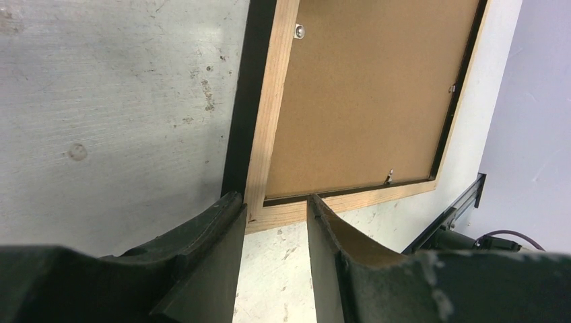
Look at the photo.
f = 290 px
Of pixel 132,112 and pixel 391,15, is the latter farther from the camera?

yep

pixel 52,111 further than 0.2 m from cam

nope

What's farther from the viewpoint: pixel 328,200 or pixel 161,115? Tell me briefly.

Pixel 328,200, by depth.

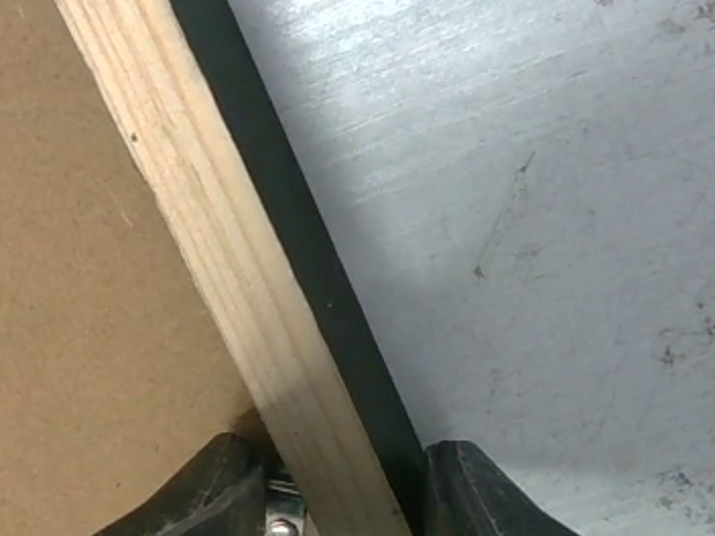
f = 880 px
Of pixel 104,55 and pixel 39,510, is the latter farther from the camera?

yep

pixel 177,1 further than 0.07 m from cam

yep

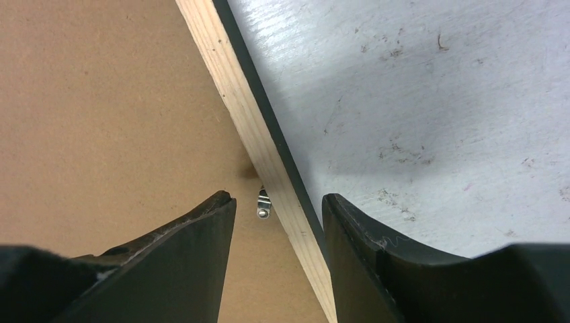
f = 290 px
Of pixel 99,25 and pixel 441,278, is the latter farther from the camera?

nope

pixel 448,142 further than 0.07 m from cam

yep

